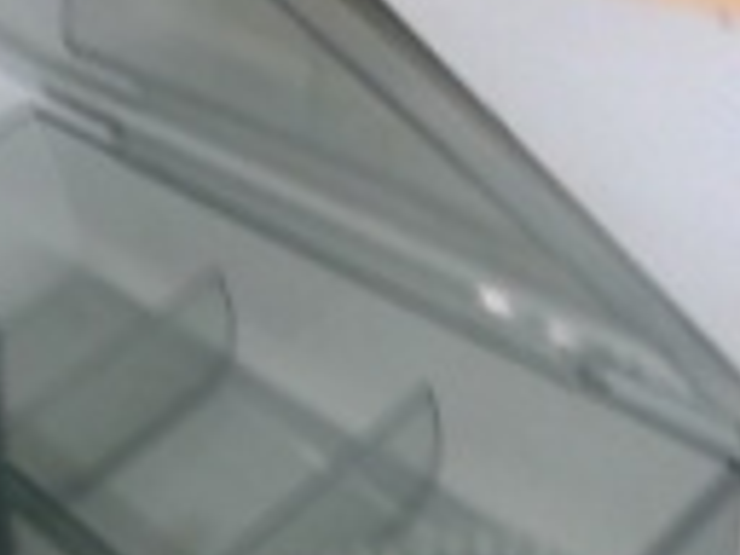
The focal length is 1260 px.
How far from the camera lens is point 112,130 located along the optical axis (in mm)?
265

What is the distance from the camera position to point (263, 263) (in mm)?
246

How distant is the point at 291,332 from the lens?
10.17 inches

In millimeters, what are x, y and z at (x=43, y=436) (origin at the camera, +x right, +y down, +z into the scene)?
(-70, 34, 265)

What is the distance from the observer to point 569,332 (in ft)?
0.648

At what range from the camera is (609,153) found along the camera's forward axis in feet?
1.018

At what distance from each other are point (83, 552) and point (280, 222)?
0.071 m

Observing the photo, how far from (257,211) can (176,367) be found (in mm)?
54

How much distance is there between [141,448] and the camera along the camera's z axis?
0.845 ft

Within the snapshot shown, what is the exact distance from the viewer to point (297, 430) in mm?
255

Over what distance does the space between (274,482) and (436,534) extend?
0.117 feet

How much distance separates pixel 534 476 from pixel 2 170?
0.136 metres

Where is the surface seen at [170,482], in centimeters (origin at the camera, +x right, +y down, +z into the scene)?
(-4.0, 4.1, 24.9)

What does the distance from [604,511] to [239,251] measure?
86 mm

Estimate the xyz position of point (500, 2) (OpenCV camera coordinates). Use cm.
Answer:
(3.7, -7.8, 37.5)

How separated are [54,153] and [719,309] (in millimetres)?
148

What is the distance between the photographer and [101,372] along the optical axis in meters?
0.278

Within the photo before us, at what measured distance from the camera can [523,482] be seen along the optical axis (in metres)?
0.234
